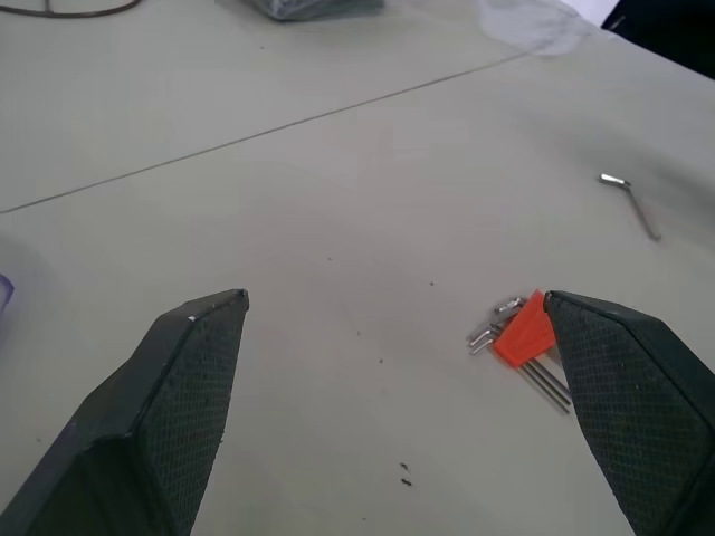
Can you tell me whether the holder @ x=522, y=336 or the point at x=343, y=122 is closer to the camera? Format: JSON -> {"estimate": "holder @ x=522, y=336"}
How much farther from the viewer is the point at x=434, y=85 than the point at x=593, y=427 (millimetres)? Format: JSON -> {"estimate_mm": 315}
What distance separates the point at x=339, y=318 from the camera (millimetres)? Format: JSON -> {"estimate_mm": 196}
distance from camera to the point at x=118, y=194 (millimetres)? Format: JSON -> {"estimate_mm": 221}
what depth is the point at x=609, y=338 at
(Unit: millimetres) Format: JSON -> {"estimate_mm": 78}
What distance separates the point at x=343, y=122 from the holder @ x=522, y=336 (millimetres)? Format: JSON -> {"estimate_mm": 195}
At what distance from the camera does the point at x=339, y=333 appear (millimetres)? Format: JSON -> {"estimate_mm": 190}
Please estimate how far the point at x=339, y=318 lies from the point at x=609, y=338. (Unit: millimetres) Format: JSON -> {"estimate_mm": 130}
